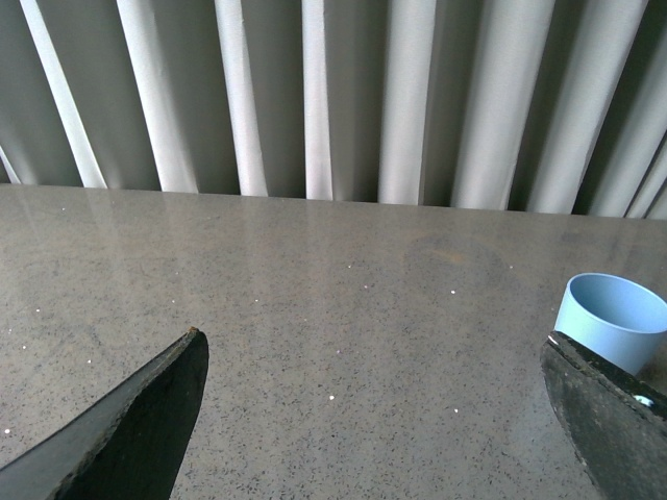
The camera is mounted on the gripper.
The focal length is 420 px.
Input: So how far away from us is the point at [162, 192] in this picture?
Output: The depth is 78.8 cm.
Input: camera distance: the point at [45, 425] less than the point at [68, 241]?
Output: Yes
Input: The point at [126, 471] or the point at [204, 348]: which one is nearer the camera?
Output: It looks like the point at [126, 471] is nearer.
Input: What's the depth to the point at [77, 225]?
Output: It's 67.0 cm away.
